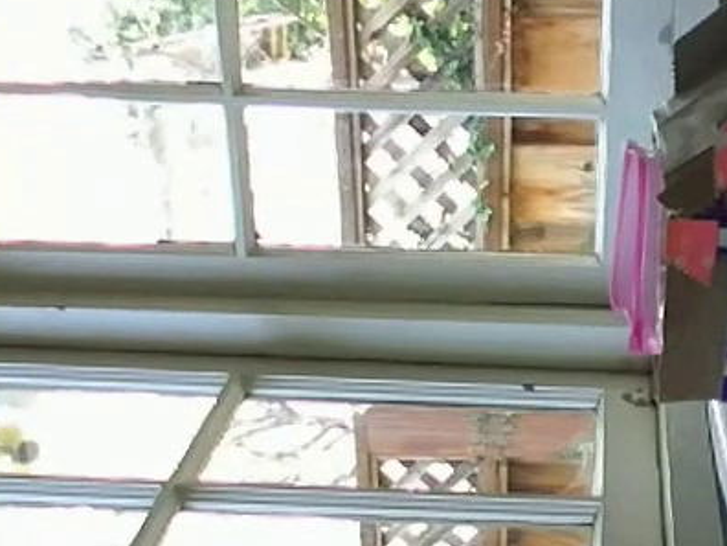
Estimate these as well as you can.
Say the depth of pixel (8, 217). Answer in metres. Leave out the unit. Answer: 1.74
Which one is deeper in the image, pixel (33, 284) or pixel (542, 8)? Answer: pixel (542, 8)
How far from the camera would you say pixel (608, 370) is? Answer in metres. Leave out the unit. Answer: 1.54
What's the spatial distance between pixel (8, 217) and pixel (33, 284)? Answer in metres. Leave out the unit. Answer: 0.13
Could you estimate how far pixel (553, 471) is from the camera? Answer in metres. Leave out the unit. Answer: 1.49
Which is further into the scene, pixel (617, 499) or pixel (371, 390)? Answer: pixel (371, 390)
